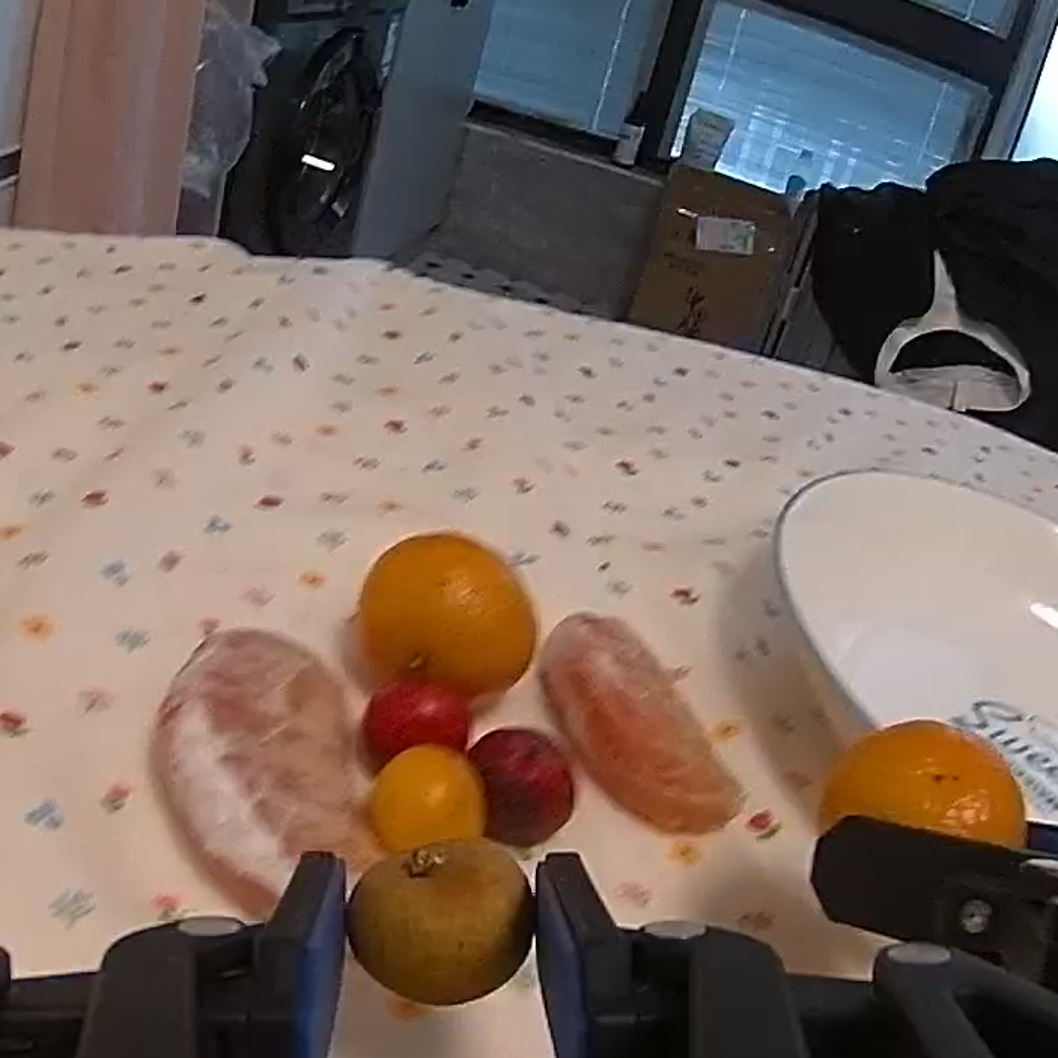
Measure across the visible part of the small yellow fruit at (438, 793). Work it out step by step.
Real span ≈ 2.3 cm
Opposite edges: (369, 807), (480, 785)
Apparent span = √((480 - 369)² + (807 - 785)²) = 113 px
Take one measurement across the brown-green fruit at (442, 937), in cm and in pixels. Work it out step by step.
Real span ≈ 2.1 cm
Opposite edges: (428, 845), (453, 1004)
Apparent span = √((453 - 428)² + (1004 - 845)²) = 161 px
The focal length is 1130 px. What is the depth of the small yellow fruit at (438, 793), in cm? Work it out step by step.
Depth = focal length × real span / apparent span = 1130 × 2.3 / 113 = 23.0 cm
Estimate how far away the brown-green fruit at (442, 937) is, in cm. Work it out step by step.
Depth = focal length × real span / apparent span = 1130 × 2.1 / 161 = 14.7 cm
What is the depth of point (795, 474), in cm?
44.0
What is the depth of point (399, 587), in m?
0.26
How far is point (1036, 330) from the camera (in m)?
1.09
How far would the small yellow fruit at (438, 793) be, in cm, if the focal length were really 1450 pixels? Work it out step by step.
Depth = focal length × real span / apparent span = 1450 × 2.3 / 113 = 29.5 cm
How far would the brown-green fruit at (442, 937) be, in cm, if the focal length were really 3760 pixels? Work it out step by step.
Depth = focal length × real span / apparent span = 3760 × 2.1 / 161 = 49.0 cm
